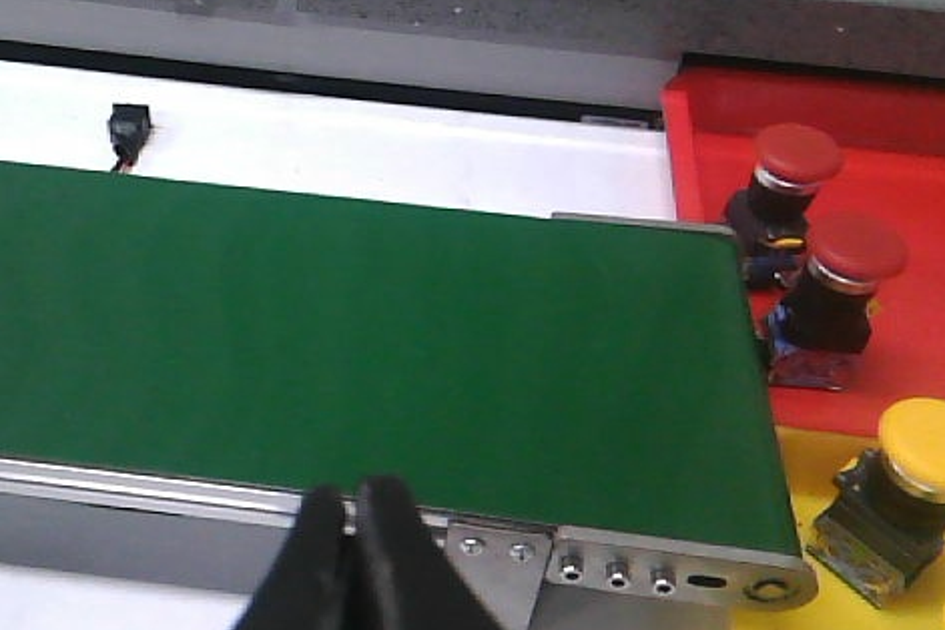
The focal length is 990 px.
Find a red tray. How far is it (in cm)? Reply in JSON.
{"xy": [915, 143], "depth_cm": 54.8}
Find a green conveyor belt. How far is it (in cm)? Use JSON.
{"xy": [540, 370], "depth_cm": 35.5}
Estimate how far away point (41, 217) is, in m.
0.409
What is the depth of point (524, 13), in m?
0.527
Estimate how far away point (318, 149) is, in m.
0.557
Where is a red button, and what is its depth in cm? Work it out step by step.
Pixel: (795, 153)
Edges: (759, 153), (841, 153)
Size in the image = 841 - 759 = 82 px
Real size: about 3.4 cm
Depth = focal length * real size / size in the image = 990 * 3.4 / 82 = 41.0 cm
